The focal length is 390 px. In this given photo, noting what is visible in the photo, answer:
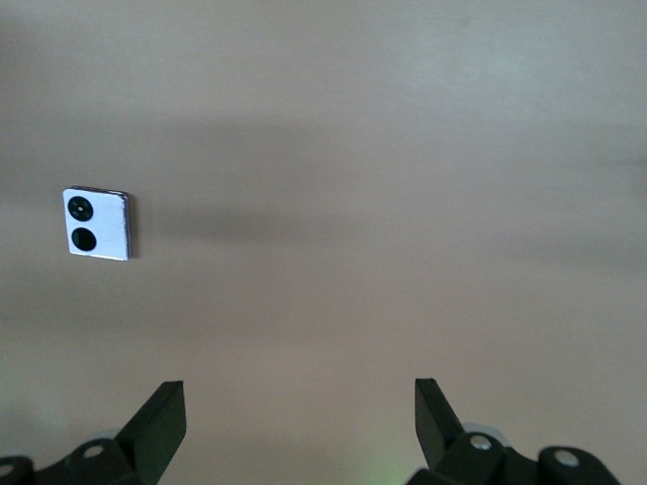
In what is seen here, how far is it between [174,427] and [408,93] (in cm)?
38.8

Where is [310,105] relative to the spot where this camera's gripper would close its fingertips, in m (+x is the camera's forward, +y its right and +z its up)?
(0.265, -0.006, 0.212)

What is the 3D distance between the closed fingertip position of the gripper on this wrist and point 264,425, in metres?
0.492

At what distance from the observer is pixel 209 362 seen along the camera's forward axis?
56.1 cm

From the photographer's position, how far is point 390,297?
50.6cm

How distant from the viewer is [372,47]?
405mm

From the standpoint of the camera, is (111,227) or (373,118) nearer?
(373,118)

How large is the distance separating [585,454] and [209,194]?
44.3 cm

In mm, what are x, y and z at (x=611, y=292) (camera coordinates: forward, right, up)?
(482, 355, -60)

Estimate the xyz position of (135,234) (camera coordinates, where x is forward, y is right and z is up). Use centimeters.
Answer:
(49.8, -24.3, 1.2)

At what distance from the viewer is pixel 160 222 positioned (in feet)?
1.606

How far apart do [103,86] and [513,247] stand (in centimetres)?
51.1

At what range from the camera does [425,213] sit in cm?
46.4

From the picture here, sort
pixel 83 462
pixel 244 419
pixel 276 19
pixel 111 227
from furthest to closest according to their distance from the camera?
1. pixel 244 419
2. pixel 111 227
3. pixel 276 19
4. pixel 83 462

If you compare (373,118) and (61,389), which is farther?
(61,389)

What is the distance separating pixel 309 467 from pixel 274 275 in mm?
340

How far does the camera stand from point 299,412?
583 millimetres

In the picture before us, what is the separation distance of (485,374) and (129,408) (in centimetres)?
53.4

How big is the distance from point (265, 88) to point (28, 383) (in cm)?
57.5

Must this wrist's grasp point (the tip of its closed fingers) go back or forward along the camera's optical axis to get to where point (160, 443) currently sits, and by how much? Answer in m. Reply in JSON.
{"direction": "back", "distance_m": 0.038}

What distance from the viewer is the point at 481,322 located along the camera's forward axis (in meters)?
0.510

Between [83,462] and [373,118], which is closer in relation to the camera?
[83,462]

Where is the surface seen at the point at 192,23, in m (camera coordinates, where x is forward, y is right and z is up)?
(0.408, -0.140, 0.232)

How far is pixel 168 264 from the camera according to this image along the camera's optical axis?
0.510m

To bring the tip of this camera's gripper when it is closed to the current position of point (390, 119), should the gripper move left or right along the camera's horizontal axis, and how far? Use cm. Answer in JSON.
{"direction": "right", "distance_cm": 8.2}

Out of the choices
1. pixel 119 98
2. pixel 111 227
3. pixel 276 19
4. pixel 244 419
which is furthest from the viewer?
pixel 244 419

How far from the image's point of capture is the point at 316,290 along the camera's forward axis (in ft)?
1.671
